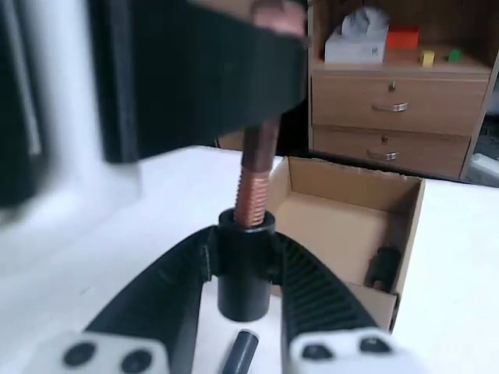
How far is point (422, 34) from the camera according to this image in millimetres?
1242

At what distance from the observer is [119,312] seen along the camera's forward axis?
82mm

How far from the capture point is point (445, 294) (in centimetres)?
31.6

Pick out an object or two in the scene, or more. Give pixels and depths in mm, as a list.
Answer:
- copper bolt (254,187): 117 mm
- black sleeve (244,272): 120 mm

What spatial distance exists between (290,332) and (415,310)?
0.273 meters

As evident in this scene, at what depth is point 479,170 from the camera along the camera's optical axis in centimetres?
157.5

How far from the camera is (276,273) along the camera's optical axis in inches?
4.83

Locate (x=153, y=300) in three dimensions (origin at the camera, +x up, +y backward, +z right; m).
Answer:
(-0.028, -0.088, -0.026)

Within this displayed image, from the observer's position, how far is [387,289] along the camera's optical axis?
31.2 centimetres

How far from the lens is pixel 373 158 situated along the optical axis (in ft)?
4.153

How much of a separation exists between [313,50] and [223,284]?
115.0cm

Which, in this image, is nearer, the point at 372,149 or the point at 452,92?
the point at 452,92

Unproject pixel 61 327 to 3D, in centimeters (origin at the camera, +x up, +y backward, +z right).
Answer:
(-13.2, -33.2, -18.3)

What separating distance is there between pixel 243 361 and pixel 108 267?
19.8cm

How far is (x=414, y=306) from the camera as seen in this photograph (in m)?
0.310

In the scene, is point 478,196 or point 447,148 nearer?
point 478,196

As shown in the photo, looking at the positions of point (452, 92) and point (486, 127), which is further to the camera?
point (486, 127)

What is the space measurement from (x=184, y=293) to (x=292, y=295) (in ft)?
0.094
